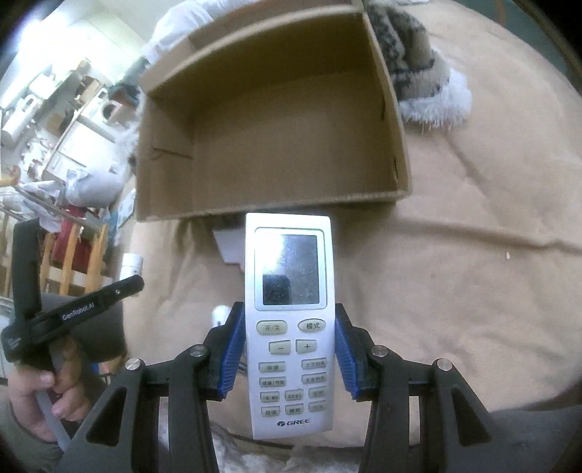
(1) More than 25 cm between the camera and the white remote control at x=289, y=291?
Solution: No.
(2) Camera-to-point at x=409, y=291 range?
Solution: 17.7 cm.
(3) The point at x=266, y=109 is how far from the camera?
Solution: 25.0 cm.
(4) Quick sanity check: the point at x=290, y=308 more than 5.6 cm out from the camera?
Solution: Yes.
(5) Tell me the distance from the viewpoint to the point at x=418, y=176.
Solution: 20.2 cm.
(6) Estimate the camera's range to the point at x=173, y=217.
Solution: 20.3 cm.
(7) What distance is the point at x=415, y=83 from the camera at?
Solution: 18.7 cm.
